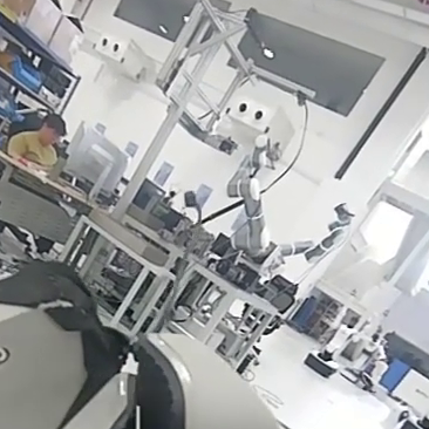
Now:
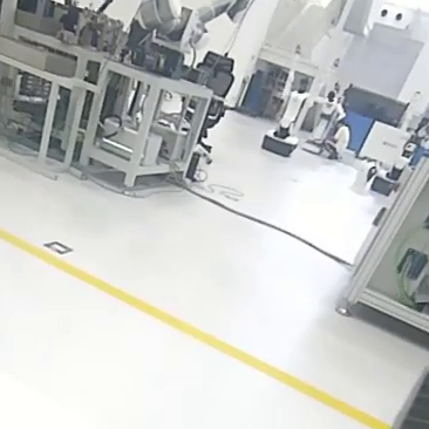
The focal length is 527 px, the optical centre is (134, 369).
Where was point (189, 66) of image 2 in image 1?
[261, 283]
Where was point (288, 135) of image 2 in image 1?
[331, 359]
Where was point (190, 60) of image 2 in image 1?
[263, 279]
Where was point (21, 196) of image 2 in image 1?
hidden
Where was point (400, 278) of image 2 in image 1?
out of view
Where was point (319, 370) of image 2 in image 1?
out of view
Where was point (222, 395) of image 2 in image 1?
out of view
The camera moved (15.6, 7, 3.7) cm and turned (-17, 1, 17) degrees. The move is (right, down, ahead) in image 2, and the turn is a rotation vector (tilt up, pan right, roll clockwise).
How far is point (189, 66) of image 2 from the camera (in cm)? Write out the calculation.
In image 1: (261, 283)
Lens distortion: too large to triangulate
Depth ≈ 390.4 cm
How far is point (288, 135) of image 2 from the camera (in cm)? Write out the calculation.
In image 1: (331, 359)
Lens distortion: small
With the camera's turn undone = (331, 359) rotated by (17, -1, -17) degrees = (297, 139)
Disparity in x = 297 - 288 = 9 px, too small to triangulate
Depth ≈ 628.8 cm
